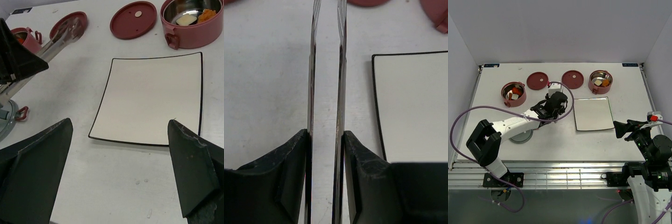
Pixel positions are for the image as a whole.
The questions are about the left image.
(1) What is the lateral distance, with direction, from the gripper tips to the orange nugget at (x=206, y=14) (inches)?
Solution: right by 7.4
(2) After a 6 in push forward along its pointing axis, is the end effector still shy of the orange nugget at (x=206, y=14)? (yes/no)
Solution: yes
